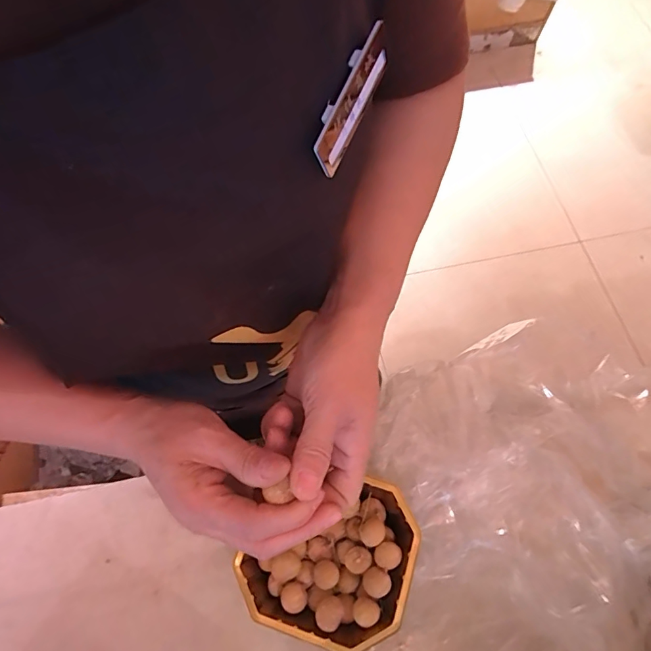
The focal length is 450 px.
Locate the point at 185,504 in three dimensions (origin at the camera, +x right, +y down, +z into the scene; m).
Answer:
(-0.077, 0.098, 0.246)

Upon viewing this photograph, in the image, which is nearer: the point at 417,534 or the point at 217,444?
the point at 217,444

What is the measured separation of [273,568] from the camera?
1.359 ft

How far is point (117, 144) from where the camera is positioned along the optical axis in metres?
0.179

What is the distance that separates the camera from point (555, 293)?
4.796ft

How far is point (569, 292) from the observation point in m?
1.465

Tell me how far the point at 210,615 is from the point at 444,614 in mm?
223

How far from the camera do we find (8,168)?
17.1 centimetres

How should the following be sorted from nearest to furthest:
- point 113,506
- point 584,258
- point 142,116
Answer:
point 142,116 → point 113,506 → point 584,258

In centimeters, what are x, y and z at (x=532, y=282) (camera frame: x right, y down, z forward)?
(69.8, -14.5, 150.6)

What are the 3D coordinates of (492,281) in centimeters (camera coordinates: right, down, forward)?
(56.2, -15.0, 150.8)

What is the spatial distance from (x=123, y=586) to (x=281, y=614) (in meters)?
0.160

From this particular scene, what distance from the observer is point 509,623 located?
410 millimetres

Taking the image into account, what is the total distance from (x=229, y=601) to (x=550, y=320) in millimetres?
1284

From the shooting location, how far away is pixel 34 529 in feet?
1.490

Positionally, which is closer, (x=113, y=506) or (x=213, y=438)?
(x=213, y=438)

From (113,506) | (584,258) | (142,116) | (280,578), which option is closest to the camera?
(142,116)

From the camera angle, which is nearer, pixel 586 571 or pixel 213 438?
pixel 213 438

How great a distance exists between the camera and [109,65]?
0.158m

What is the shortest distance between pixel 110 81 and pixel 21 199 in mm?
61

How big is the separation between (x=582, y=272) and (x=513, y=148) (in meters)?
0.574

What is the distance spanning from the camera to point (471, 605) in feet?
1.364
